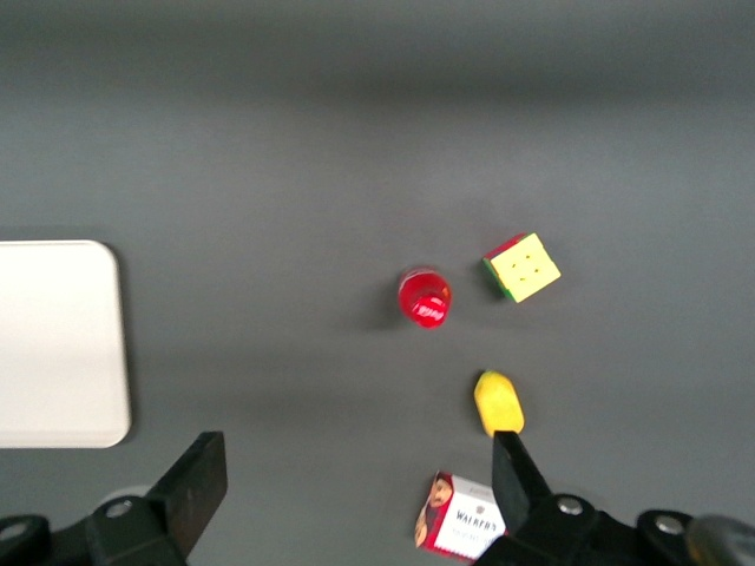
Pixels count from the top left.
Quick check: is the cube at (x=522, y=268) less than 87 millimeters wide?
Yes.
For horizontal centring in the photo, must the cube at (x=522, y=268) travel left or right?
Left.
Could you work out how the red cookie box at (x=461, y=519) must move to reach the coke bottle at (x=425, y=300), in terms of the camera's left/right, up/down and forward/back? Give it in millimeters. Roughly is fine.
60 millimeters to the left; 272 millimeters up; 169 millimeters back.
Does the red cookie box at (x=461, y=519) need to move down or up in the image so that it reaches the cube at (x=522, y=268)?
Up.
